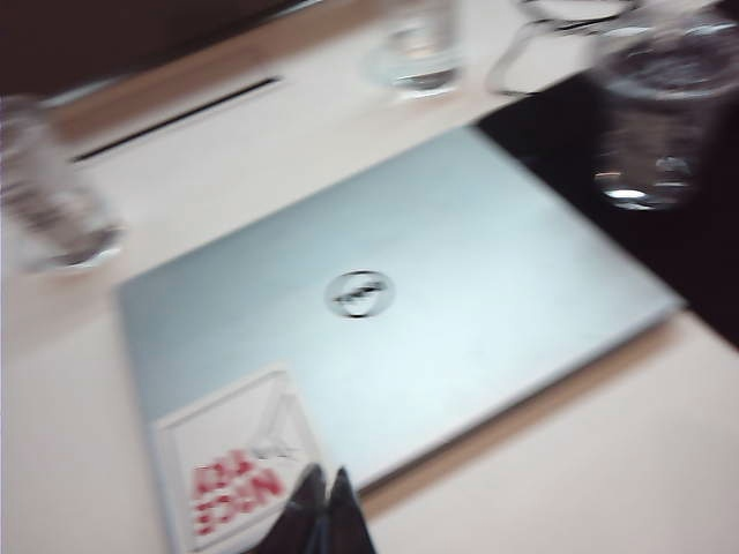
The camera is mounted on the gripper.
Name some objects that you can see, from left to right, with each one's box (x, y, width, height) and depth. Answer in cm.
clear drinking glass: [0, 96, 122, 174]; 41.9 cm
silver laptop: [120, 128, 561, 359]; 35.1 cm
clear drinking glass: [374, 0, 87, 96]; 49.1 cm
black mat: [478, 75, 261, 272]; 45.5 cm
black cable: [485, 0, 158, 97]; 58.1 cm
clear drinking glass: [590, 0, 149, 210]; 31.4 cm

